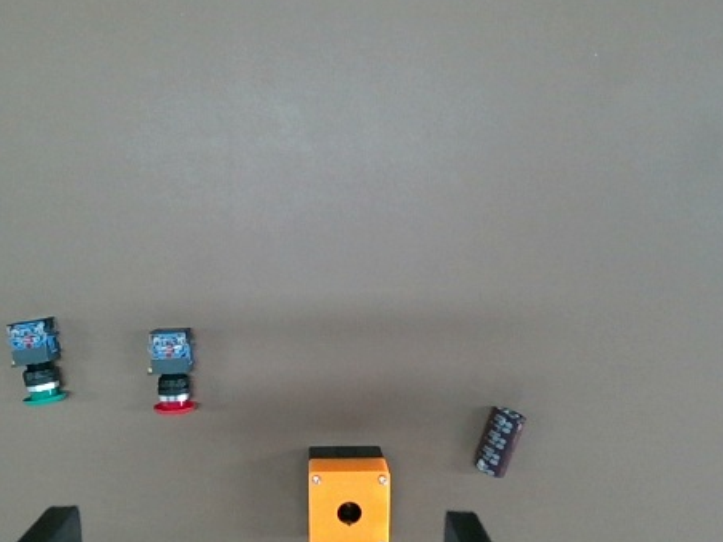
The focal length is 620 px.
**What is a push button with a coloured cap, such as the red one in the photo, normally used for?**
Operating an electrical circuit or machine

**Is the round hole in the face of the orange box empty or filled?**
The round hole in the face of the orange box is empty.

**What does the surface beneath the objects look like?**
The objects are on a plain, smooth, greyish-brown surface.

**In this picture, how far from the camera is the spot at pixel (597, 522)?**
631 millimeters

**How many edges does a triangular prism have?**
Nine edges

